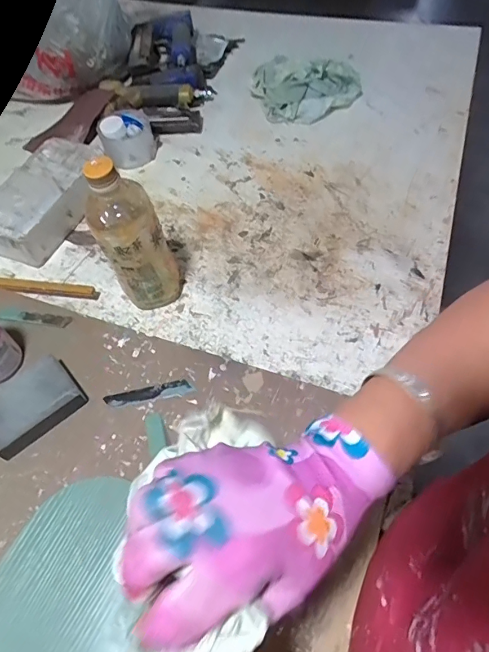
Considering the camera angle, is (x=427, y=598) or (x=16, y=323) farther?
(x=16, y=323)

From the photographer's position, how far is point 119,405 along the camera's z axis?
1.605 ft

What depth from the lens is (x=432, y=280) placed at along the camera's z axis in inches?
22.43

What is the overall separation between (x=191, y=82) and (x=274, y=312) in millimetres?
530

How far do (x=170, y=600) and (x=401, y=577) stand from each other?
145 mm

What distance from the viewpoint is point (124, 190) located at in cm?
44.8

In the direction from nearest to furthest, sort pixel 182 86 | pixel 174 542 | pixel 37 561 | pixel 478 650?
pixel 478 650 < pixel 174 542 < pixel 37 561 < pixel 182 86

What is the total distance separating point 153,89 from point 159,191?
275 mm

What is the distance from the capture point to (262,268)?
0.597 m

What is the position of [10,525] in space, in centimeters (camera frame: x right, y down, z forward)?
(-22.5, 19.2, 42.6)

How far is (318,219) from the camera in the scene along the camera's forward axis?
0.644 metres

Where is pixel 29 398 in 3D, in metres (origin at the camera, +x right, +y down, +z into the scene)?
(-0.227, 0.076, 0.469)

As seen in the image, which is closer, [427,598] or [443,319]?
[427,598]

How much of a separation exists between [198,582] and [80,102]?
34.42 inches

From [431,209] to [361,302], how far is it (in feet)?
0.640

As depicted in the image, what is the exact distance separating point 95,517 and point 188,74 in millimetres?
763

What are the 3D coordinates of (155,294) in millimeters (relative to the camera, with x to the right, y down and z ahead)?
(-110, -39, 546)

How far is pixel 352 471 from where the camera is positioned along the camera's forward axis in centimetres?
24.6

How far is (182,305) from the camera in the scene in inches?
22.71

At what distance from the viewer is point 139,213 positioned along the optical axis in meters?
0.461

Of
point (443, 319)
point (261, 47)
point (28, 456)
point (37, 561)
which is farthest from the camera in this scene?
point (261, 47)

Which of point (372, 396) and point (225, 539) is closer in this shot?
point (225, 539)

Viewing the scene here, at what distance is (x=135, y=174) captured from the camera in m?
0.721
